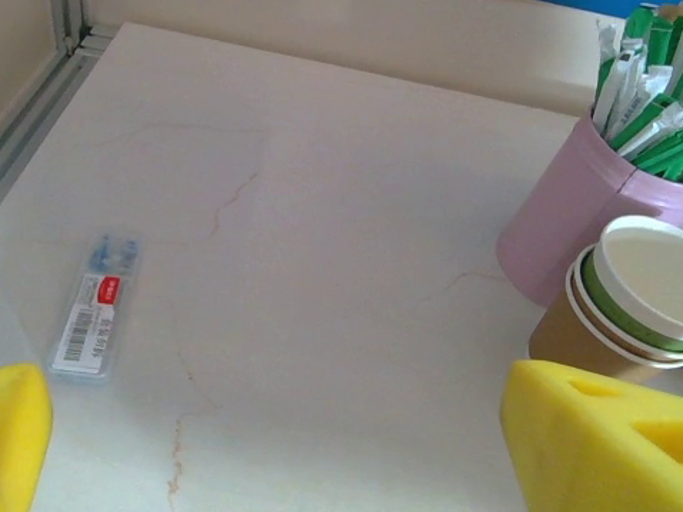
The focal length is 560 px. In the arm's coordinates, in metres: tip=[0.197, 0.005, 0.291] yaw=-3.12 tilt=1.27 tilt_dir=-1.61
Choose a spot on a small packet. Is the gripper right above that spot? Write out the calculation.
Small packet: pixel (83, 353)
Where the gripper would land: below the image
Gap right in the image ≈ -0.084 m
Gap up in the image ≈ 0.149 m
Image right, in the arm's axes = (cos(yaw), sin(yaw)) = (cos(-3.12), sin(-3.12)) = (-1.000, -0.022)
Image up, in the arm's axes = (-sin(yaw), cos(yaw)) = (0.022, -1.000)
Move = gap right × image right + gap up × image up = -0.084 × (-1.000, -0.022) + 0.149 × (0.022, -1.000) = (0.087, -0.147) m
Goal = tip + move = (0.197, 0.005) + (0.087, -0.147) = (0.284, -0.142) m
Distance to move = √(0.087² + (-0.147)²) = 0.171 m
Lined up (within 0.02 m)? 0.171 ≥ 0.02, so no
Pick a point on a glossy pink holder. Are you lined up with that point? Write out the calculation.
Glossy pink holder: pixel (587, 186)
Where the gripper would land: below the image
Gap right in the image ≈ 0.259 m
Gap up in the image ≈ 0.248 m
Image right, in the arm's axes = (cos(yaw), sin(yaw)) = (cos(-3.12), sin(-3.12)) = (-1.000, -0.022)
Image up, in the arm's axes = (-sin(yaw), cos(yaw)) = (0.022, -1.000)
Move = gap right × image right + gap up × image up = 0.259 × (-1.000, -0.022) + 0.248 × (0.022, -1.000) = (-0.254, -0.254) m
Goal = tip + move = (0.197, 0.005) + (-0.254, -0.254) = (-0.057, -0.249) m
Distance to move = √((-0.254)² + (-0.254)²) = 0.359 m
Lined up (within 0.02 m)? 0.359 ≥ 0.02, so no
